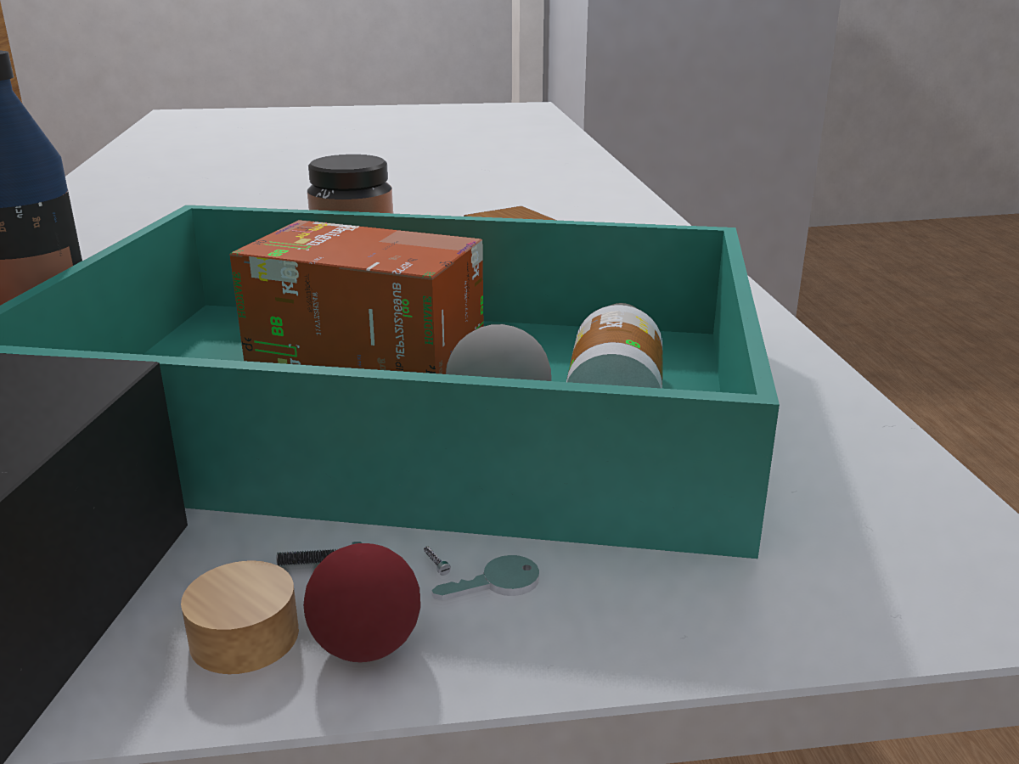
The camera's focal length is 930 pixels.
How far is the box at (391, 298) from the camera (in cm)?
56.6
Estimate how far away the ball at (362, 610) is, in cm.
32.3
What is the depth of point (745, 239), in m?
1.94
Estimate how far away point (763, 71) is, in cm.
179.4
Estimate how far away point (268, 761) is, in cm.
31.2
